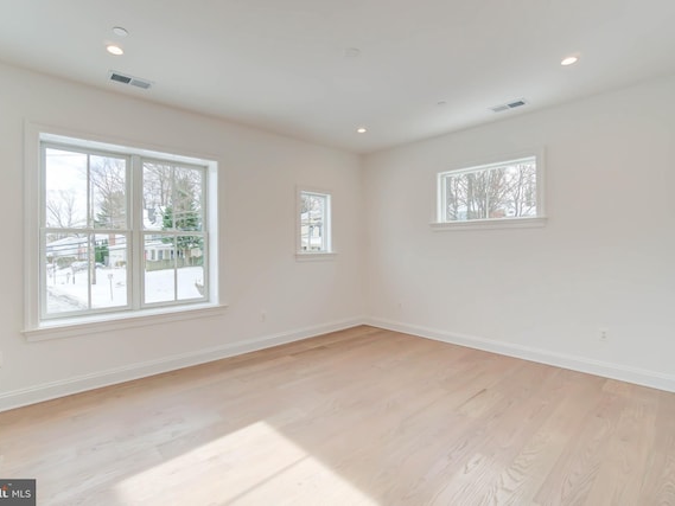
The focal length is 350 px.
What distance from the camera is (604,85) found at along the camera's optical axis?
3209 millimetres

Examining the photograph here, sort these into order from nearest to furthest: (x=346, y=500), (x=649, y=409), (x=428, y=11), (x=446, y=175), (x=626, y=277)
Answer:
(x=346, y=500) < (x=428, y=11) < (x=649, y=409) < (x=626, y=277) < (x=446, y=175)

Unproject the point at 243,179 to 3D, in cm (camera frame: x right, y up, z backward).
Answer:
(-112, 88, -416)

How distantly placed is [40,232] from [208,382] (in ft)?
6.34

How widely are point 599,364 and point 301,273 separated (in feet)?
11.3

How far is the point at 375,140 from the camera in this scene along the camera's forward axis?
4824mm

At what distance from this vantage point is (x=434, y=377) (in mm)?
3377

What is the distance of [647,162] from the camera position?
3.16 meters

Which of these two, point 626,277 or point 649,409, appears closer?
point 649,409

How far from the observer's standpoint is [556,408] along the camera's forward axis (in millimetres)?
2742

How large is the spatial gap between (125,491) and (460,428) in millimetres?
2067

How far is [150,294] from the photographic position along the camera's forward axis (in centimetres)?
365

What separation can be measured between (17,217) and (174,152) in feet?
4.69

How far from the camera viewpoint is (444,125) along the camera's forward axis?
4.21 metres

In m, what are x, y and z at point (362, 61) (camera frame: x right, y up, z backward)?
(0.19, 1.51, -2.74)

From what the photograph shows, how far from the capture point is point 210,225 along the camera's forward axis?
4.02m

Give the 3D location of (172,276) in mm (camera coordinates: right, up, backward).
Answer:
(-1815, -262, -3815)

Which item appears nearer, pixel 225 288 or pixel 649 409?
pixel 649 409

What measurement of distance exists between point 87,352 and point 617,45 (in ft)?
16.1

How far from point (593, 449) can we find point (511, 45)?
9.10 ft

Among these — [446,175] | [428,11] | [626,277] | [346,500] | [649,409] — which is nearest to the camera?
[346,500]

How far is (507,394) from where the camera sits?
9.84 ft

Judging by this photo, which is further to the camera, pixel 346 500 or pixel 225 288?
pixel 225 288
